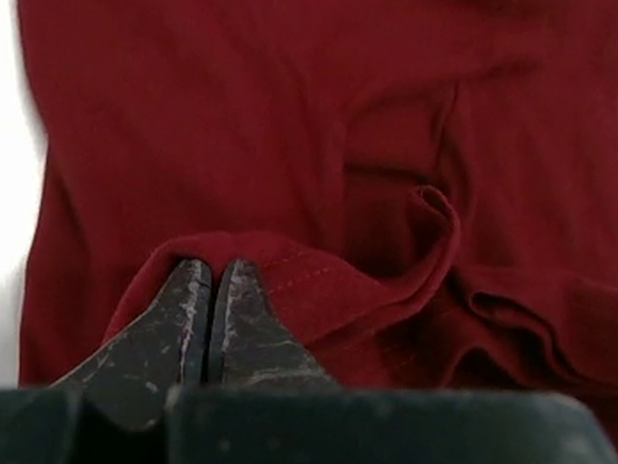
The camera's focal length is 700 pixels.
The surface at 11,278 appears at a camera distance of 20.5 cm.
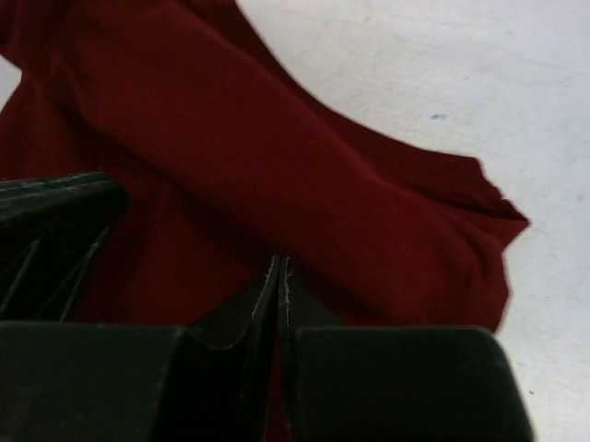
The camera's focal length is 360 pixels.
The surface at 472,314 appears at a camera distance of 14.2 cm.
